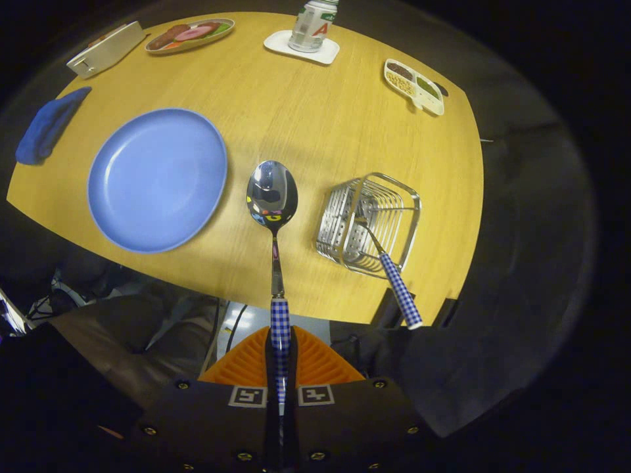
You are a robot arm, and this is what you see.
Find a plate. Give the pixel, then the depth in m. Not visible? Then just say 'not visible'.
(156, 180), 0.21 metres
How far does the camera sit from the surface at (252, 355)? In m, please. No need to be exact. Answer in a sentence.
The camera sees the surface at (252, 355) at a depth of 0.10 metres.
